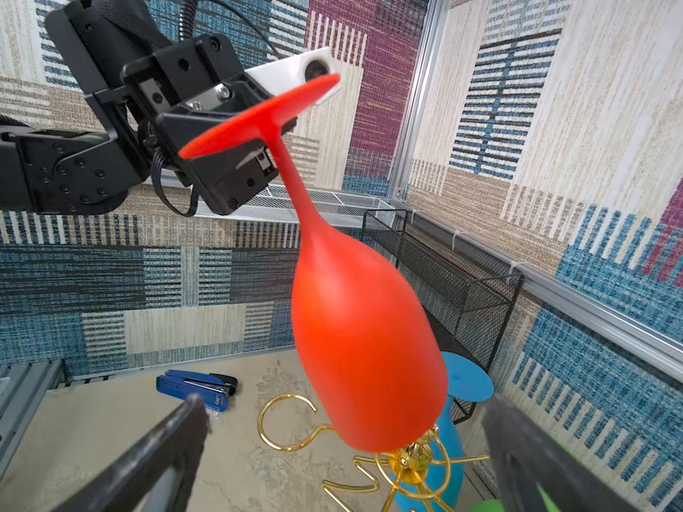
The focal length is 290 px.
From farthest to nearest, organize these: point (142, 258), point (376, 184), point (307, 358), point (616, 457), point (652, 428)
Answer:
1. point (376, 184)
2. point (142, 258)
3. point (616, 457)
4. point (652, 428)
5. point (307, 358)

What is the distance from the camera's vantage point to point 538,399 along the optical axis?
0.481 meters

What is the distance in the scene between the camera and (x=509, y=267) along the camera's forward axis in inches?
18.44

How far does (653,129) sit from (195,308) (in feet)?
2.788

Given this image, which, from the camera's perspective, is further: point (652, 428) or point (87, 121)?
point (87, 121)

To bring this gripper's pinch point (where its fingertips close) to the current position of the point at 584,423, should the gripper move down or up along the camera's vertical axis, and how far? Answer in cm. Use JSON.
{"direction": "down", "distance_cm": 18.3}

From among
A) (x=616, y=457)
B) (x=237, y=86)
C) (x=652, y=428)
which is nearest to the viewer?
(x=237, y=86)

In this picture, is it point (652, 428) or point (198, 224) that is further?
point (198, 224)

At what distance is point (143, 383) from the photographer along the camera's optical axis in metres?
0.606

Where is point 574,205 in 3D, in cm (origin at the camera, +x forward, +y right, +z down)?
(42.2, 34.6, -7.1)

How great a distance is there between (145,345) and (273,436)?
1.227 ft

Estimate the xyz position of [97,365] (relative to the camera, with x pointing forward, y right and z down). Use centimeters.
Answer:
(65.4, -54.2, 22.7)

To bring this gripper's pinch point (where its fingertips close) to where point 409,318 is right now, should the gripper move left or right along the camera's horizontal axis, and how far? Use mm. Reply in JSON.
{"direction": "right", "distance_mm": 33}

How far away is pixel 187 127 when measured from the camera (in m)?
0.173

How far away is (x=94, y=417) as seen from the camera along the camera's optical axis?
0.527 metres

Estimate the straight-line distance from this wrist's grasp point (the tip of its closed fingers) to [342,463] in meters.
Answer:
0.531

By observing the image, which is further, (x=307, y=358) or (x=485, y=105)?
(x=485, y=105)

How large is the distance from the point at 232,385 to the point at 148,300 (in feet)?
0.852

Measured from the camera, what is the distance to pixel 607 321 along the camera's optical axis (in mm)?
355

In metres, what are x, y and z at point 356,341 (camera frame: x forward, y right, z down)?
(0.136, 0.007, 0.038)

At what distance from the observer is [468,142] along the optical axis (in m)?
0.586

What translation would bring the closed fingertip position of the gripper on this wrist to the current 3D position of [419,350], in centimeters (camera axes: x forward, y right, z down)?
(5.0, 3.9, -0.5)

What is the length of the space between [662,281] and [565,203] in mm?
145

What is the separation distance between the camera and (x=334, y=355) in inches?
5.55

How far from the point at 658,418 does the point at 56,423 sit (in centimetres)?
90.1

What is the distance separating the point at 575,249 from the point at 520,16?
1.249 feet

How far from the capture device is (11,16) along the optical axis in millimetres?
412
